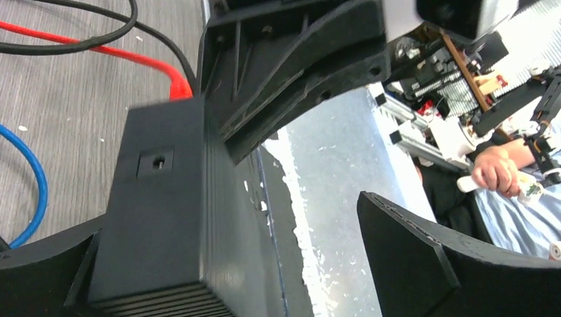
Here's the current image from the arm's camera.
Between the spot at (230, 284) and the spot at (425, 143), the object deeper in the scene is the spot at (425, 143).
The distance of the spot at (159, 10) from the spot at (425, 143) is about 30 inches.
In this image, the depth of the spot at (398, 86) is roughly 165 inches.
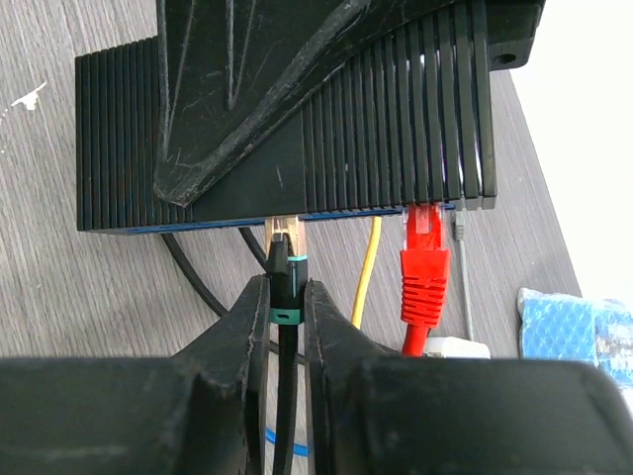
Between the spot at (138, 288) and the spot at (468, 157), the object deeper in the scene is the spot at (138, 288).
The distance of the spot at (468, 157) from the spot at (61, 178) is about 9 inches.
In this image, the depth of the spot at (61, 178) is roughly 9 inches.
